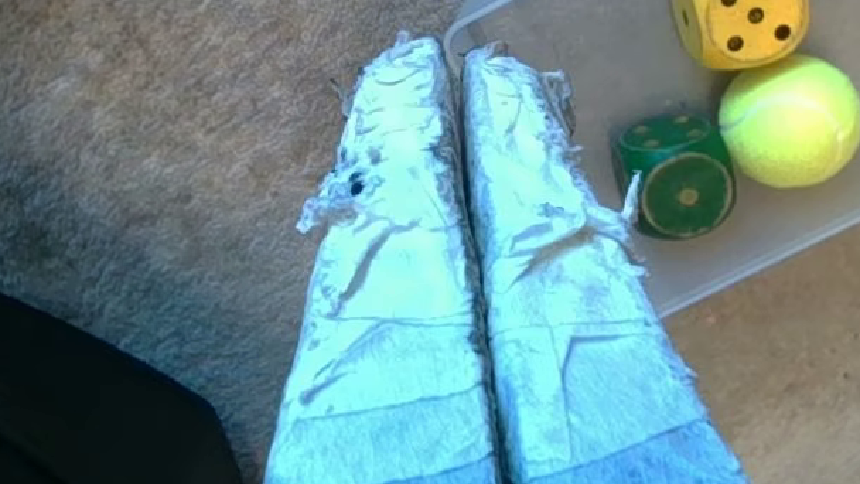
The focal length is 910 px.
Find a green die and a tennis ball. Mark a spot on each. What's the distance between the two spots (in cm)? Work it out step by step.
Green die: at (671, 147), depth ≈ 44.1 cm
Tennis ball: at (789, 115), depth ≈ 42.5 cm
Difference across the image ≈ 5.3 cm
Depth difference = 44.1 − 42.5 = 1.6 cm
Distance = √(difference across the image² + depth difference²) = √(5.3² + 1.6²) = 5.5 cm
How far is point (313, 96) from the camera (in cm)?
48.7
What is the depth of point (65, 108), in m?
0.491
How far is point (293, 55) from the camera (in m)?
0.479
